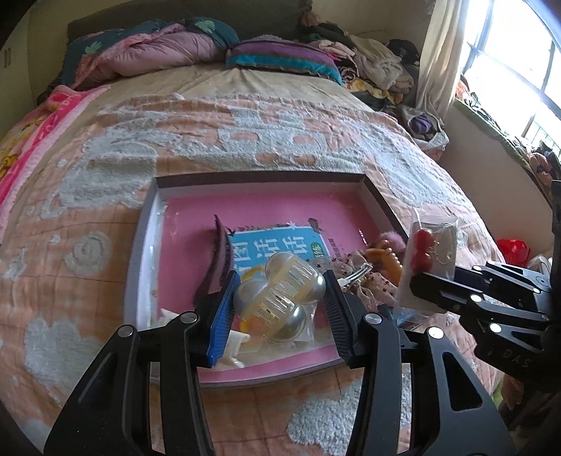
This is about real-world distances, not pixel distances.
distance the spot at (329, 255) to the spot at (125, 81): 1.154 m.
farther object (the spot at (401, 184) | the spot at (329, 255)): The spot at (401, 184).
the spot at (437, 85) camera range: 1.108 m.
